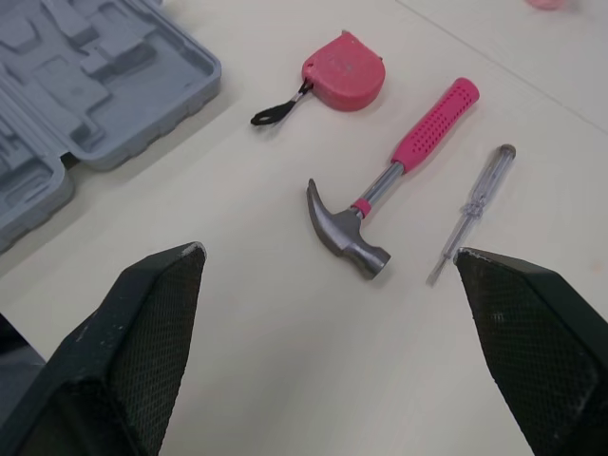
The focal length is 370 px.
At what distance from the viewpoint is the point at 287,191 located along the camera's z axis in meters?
0.249

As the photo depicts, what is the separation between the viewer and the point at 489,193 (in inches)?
10.28

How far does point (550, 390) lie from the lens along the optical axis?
0.215ft

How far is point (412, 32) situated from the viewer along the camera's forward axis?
315 mm

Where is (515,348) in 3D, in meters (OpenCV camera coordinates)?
(0.043, 0.025, 0.076)

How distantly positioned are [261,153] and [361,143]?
72 millimetres

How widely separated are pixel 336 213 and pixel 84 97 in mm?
194

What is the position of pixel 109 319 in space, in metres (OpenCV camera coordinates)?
(-0.033, 0.015, 0.062)

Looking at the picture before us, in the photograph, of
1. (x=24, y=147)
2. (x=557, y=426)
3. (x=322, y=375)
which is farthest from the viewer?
(x=24, y=147)

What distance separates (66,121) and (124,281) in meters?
0.225

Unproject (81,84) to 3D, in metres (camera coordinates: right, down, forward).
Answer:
(-0.159, -0.103, 0.261)

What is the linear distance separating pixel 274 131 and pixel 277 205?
0.058 metres

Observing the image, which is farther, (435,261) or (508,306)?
(435,261)

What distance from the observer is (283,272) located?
228 mm

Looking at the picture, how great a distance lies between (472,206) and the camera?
0.255 metres

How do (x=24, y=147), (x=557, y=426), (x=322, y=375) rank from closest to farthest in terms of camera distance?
(x=557, y=426), (x=322, y=375), (x=24, y=147)

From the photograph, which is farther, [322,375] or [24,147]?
[24,147]

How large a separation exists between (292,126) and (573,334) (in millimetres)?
233

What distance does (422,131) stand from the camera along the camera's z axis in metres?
0.265

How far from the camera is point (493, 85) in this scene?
30.1 centimetres

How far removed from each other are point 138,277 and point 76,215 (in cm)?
19.2

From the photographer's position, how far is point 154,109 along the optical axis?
0.849 ft
